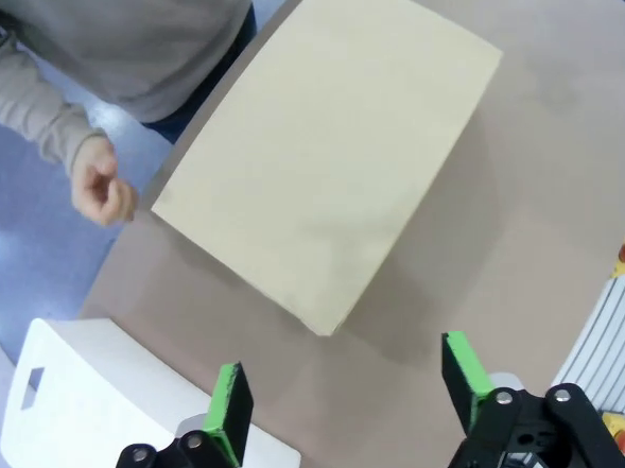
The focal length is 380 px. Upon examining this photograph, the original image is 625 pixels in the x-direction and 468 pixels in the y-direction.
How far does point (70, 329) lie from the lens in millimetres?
374

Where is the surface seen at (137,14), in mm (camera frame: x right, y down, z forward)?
(-234, -293, 420)

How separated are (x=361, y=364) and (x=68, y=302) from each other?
1698 mm

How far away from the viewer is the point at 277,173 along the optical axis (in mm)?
349

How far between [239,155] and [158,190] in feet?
0.645

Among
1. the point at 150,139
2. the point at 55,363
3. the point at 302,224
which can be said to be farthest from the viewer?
the point at 150,139

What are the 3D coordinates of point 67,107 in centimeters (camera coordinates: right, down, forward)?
(-29.4, -15.2, 38.0)

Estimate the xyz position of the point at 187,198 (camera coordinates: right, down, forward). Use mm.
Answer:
(-120, -34, 355)

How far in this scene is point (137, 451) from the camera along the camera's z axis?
88 mm

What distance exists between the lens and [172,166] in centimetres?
49.2

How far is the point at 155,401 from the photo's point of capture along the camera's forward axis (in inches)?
14.22

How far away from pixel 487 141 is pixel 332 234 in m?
0.262

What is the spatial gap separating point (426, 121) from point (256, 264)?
0.205m

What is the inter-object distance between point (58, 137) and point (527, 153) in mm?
575

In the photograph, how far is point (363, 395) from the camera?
17.46 inches

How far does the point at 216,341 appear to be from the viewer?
0.468m

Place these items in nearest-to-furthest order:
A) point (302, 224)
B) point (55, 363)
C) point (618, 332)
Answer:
point (302, 224) → point (55, 363) → point (618, 332)

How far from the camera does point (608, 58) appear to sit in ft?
1.433

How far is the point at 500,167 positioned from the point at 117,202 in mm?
449

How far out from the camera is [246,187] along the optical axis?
13.81 inches

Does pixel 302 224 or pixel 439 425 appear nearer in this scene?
pixel 302 224

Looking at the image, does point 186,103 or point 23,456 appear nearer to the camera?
point 23,456

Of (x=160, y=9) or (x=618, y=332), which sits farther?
(x=618, y=332)
